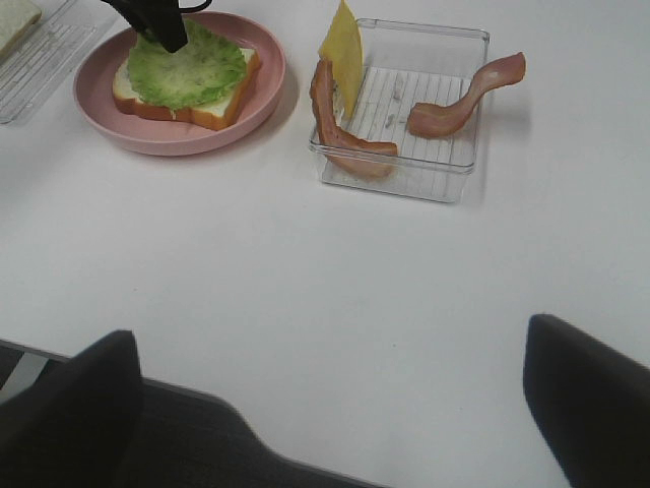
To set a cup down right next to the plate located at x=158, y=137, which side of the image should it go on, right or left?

left

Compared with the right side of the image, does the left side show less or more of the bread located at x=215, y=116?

more

